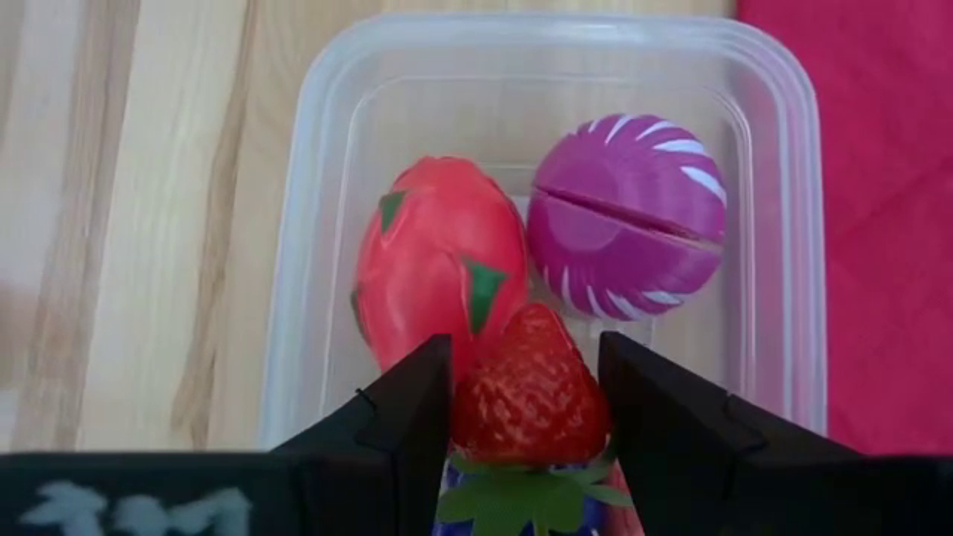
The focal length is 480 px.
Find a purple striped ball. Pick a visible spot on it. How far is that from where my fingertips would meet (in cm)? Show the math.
Where the fingertips would meet: at (525, 353), depth ~ 10.9 cm
Purple striped ball: at (630, 198), depth ~ 11.5 cm
Forward = object depth - fingertip depth = 11.5 - 10.9 = 0.6 cm
Right of the fingertips ~ 2.6 cm
Down from the fingertips ~ -3.6 cm
Straight-line distance = sqrt(forward**2 + right**2 + down**2) = sqrt(0.6**2 + 2.6**2 + (-3.6)**2) = 4.5 cm
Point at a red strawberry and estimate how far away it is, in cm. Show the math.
Position in the image: (530, 407)
Edges: (529, 463), (537, 304)
Size in the image = sqrt((537 - 529)**2 + (463 - 304)**2) = 159 px
True size ~ 3.1 cm
Distance from the camera = focal length * true size / size in the image = 480 * 3.1 / 159 = 9.4 cm
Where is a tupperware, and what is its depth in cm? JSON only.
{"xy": [471, 87], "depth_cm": 17.1}
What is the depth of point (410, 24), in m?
0.120
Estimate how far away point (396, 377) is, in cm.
8.0
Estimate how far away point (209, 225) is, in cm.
17.3
